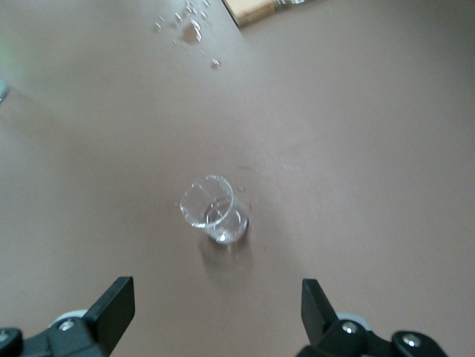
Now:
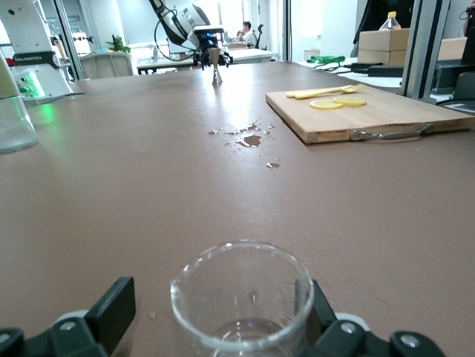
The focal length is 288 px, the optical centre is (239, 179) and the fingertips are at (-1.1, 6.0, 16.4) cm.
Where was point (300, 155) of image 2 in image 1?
[235, 45]
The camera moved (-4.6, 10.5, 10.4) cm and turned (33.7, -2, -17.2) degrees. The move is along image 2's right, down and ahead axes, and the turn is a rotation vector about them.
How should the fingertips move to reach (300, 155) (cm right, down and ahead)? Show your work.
Same point in image 1: (235, 45)
Lens distortion: small
With the camera's turn undone = (235, 45) rotated by (-33.7, 2, 17.2) degrees = (257, 227)
Parallax in y = 227 - 155 = 72 px
Pixels from centre = 227 - 179 = 48 px
Depth = (focal length * move down - pixels from centre * move ahead) / parallax = (288 * 10.5 - 48 * 10.4) / 72 = (3024 - 499.2) / 72 = 2524.8 / 72 = 35.1 cm
Right of the camera = (x - centre x) * depth / focal length = (300 - 239) * 35.1 / 288 = 7.4 cm
Down from the camera = (y - centre y) * depth / focal length = (155 - 179) * 35.1 / 288 = -2.9 cm
Offset = (right, down, depth) - fingertips = (7.4, -2.9, 35.1) - (-1.1, 6.0, 16.4) = (8.5, -8.9, 18.7) cm
Between the fingers? no
